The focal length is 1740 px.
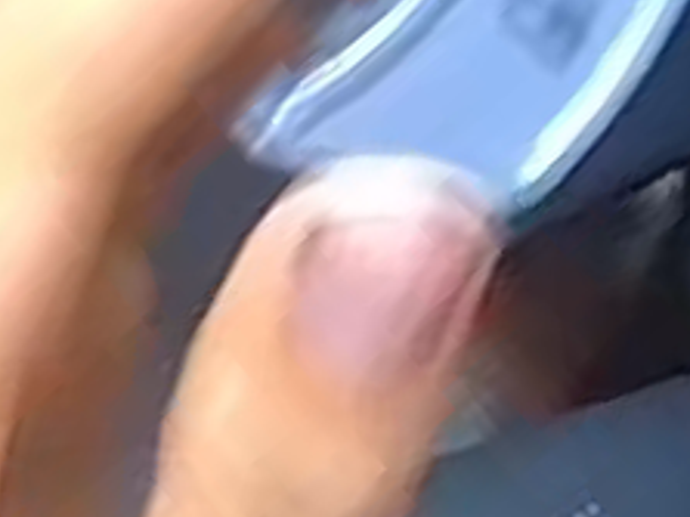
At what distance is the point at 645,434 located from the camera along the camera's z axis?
2.081ft

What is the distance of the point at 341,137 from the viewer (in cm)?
12.4

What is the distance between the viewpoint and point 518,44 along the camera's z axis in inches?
4.99

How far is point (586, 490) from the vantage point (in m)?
0.635

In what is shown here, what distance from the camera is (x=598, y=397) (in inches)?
25.06

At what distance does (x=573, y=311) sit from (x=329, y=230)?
1.710ft

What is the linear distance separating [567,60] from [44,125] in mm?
39

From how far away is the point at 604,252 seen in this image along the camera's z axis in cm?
63.4

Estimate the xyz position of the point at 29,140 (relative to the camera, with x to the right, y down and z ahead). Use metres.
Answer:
(-0.021, -0.008, 0.117)

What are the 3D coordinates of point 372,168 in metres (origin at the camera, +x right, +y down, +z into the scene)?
(0.002, -0.006, 0.124)

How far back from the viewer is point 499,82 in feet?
0.416

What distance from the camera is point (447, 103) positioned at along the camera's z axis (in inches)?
4.95

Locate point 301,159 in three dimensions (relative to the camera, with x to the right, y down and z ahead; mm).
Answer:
(-3, -7, 123)

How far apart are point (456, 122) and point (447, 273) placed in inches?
0.45

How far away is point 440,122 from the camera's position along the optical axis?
0.126 m
